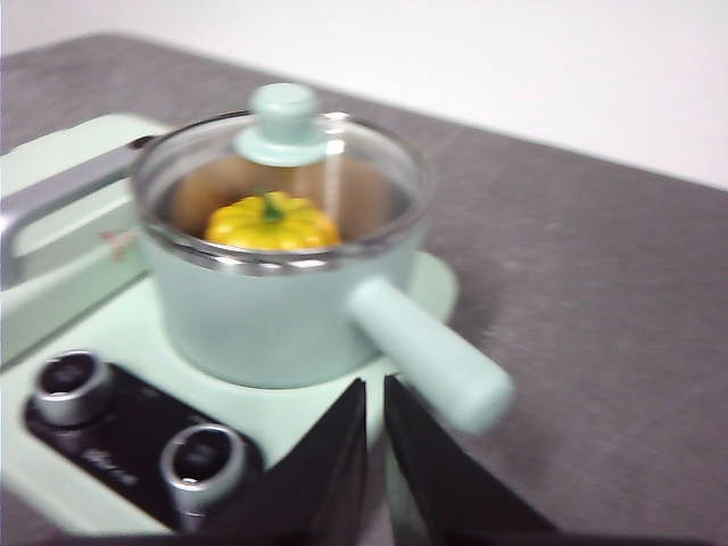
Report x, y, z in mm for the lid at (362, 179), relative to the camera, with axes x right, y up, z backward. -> -7, 58, -324
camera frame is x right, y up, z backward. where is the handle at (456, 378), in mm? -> 34, -43, -207
